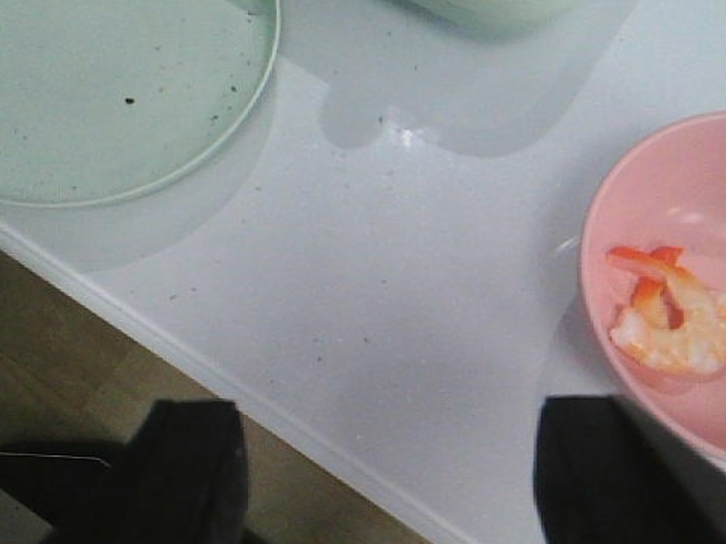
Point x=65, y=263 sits 0.32 meters from the camera.
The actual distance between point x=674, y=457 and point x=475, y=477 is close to 0.22 meters.
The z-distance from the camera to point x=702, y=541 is 0.08 meters.
